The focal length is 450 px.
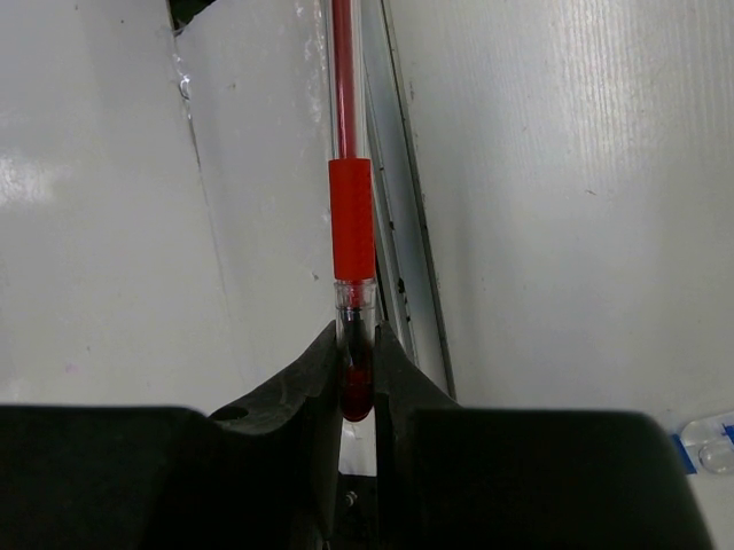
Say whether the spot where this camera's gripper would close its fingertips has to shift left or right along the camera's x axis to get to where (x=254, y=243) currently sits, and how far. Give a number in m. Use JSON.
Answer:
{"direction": "left", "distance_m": 0.100}

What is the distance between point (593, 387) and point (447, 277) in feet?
0.397

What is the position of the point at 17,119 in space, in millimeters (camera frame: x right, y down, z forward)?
(-403, -171, 499)

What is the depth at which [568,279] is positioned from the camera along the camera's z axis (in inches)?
11.53

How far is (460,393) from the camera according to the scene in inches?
13.19

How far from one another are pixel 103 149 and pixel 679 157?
49.4 cm

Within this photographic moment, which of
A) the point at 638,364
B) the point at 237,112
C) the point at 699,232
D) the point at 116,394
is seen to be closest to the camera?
the point at 699,232

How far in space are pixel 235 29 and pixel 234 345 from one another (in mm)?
271

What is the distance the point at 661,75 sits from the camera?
0.257 meters

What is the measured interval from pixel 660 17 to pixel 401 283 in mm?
233

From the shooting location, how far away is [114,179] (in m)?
0.451

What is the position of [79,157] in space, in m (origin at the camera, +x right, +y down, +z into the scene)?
(-0.312, -0.120, 0.467)

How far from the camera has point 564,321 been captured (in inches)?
11.71

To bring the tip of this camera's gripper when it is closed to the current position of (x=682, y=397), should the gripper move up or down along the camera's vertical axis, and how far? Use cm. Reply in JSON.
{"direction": "down", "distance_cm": 5.8}

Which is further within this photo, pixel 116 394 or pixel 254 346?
pixel 116 394

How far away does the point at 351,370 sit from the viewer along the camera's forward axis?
0.380ft

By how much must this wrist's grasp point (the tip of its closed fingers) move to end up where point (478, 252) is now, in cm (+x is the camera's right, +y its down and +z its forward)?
(7.7, -3.2, 16.5)

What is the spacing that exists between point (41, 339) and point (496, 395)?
541 millimetres

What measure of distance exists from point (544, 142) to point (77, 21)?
0.460 metres

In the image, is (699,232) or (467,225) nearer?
(699,232)

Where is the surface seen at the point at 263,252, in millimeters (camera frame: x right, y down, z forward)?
(-97, -16, 384)

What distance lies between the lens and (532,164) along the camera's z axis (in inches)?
11.48

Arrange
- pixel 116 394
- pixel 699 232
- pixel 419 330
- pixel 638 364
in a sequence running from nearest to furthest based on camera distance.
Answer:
1. pixel 699 232
2. pixel 638 364
3. pixel 419 330
4. pixel 116 394

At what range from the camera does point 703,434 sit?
272 millimetres

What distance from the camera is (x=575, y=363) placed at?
298 mm

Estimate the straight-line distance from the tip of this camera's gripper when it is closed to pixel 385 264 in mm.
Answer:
212

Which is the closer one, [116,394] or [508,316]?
[508,316]
